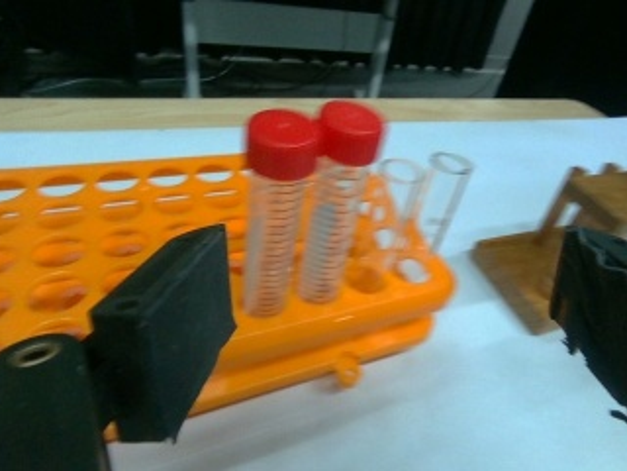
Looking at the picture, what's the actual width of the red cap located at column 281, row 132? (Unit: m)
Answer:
0.02 meters.
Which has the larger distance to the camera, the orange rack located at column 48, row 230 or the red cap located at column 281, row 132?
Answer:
The orange rack.
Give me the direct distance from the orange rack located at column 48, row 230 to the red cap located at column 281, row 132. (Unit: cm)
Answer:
12 centimeters.
